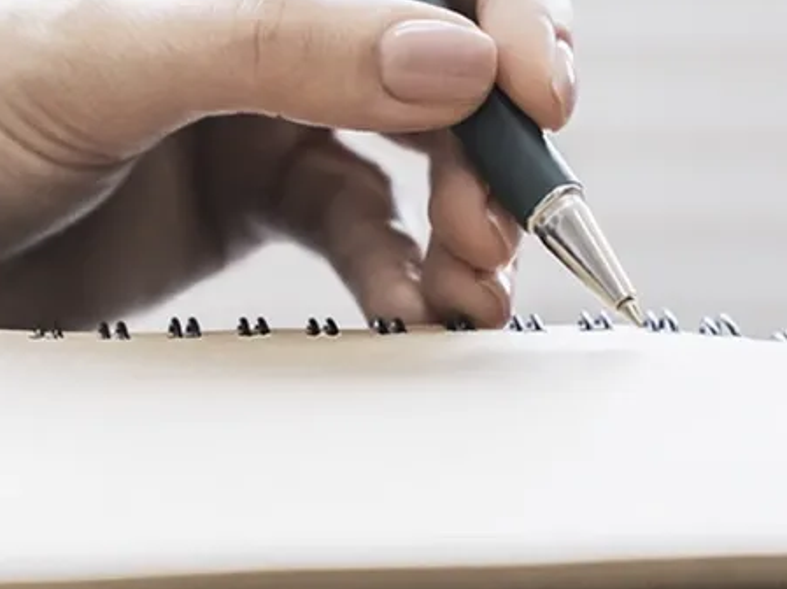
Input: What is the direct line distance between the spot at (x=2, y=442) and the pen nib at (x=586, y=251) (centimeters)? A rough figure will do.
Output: 8
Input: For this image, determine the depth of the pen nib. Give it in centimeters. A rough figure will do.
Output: 30
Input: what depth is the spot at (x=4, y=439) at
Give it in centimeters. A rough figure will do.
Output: 24
